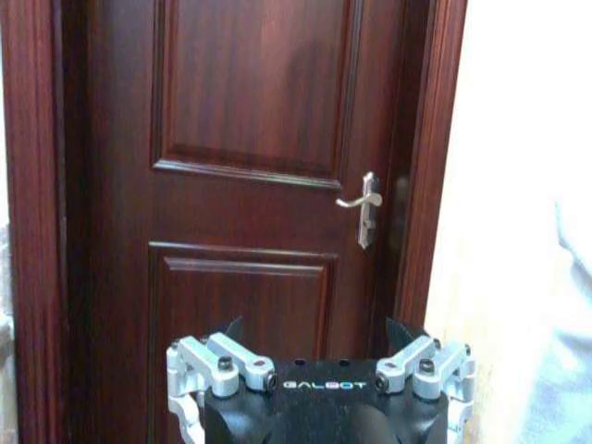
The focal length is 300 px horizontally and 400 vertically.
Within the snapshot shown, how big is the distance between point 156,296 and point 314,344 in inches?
15.88

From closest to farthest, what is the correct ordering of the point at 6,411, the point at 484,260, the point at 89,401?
the point at 6,411
the point at 89,401
the point at 484,260

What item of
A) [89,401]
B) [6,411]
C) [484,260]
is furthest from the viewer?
[484,260]

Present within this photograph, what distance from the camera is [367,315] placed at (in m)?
0.813

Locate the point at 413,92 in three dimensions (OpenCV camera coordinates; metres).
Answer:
(0.262, -0.231, 0.692)

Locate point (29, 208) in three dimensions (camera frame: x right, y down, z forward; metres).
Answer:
(-0.469, -0.021, 0.512)

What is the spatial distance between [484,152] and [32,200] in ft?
3.074

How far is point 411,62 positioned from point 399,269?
0.368 metres

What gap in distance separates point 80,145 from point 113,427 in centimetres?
50.2

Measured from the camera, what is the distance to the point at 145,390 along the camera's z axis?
71.6cm

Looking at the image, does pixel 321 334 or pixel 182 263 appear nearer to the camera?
pixel 182 263

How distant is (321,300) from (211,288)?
27.8 cm

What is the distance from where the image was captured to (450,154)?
0.700 metres

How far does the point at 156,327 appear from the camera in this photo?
27.38 inches

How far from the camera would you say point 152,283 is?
2.224 feet

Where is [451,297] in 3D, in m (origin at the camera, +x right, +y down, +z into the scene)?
(0.384, 0.138, 0.757)

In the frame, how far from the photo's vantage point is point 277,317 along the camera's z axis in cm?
76.0

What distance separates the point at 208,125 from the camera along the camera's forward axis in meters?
0.662

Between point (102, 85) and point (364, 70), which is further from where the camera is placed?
point (364, 70)

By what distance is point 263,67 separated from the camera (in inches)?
26.49

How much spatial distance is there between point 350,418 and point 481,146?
0.764 meters

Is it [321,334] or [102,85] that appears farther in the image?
[321,334]

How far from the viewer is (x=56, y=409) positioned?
580 mm
